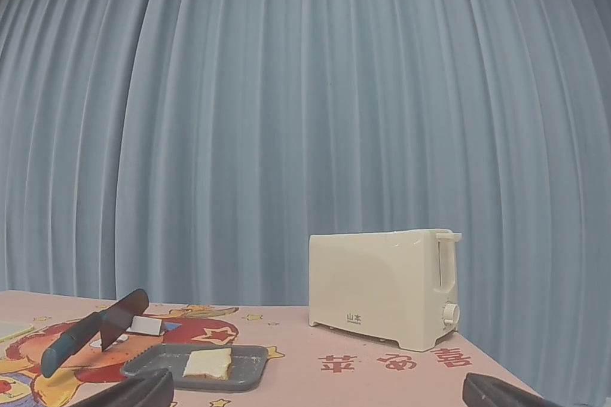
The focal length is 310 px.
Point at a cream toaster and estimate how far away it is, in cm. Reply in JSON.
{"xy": [382, 286], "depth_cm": 42.2}
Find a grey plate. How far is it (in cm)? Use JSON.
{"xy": [250, 359], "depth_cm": 36.4}
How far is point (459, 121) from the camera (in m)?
1.187
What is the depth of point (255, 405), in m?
0.262
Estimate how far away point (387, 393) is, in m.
0.281
